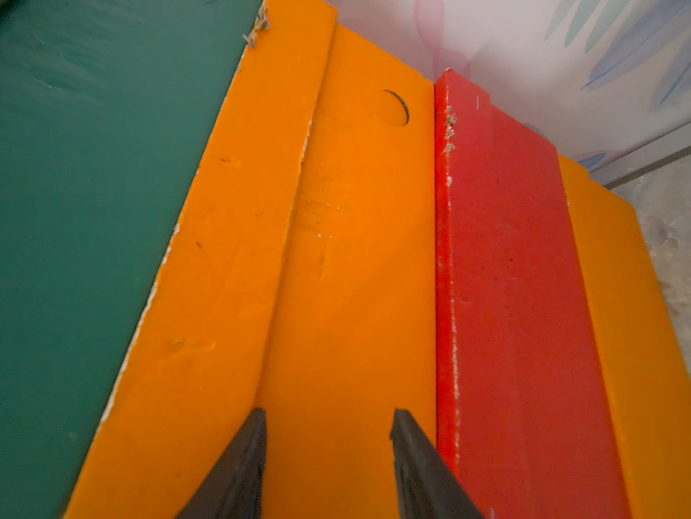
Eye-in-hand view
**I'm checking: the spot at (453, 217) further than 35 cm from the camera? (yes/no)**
no

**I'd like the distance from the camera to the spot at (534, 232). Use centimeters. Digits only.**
19

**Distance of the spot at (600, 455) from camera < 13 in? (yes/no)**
yes

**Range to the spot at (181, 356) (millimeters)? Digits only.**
83

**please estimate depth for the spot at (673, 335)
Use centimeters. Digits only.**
24

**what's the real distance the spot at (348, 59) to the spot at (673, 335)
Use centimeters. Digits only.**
31

